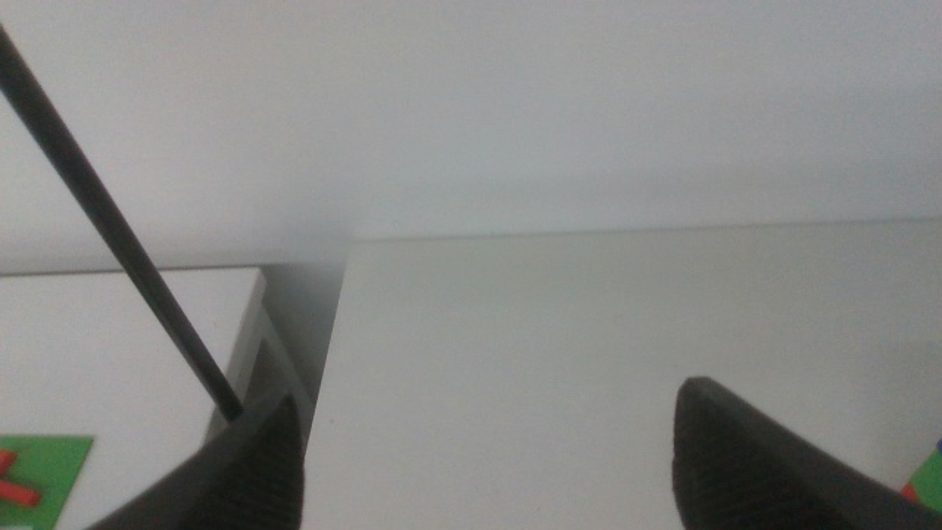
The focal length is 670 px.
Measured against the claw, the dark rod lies left.
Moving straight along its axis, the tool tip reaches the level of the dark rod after 0.271 meters.
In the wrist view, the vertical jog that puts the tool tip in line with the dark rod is 0.033 meters up.
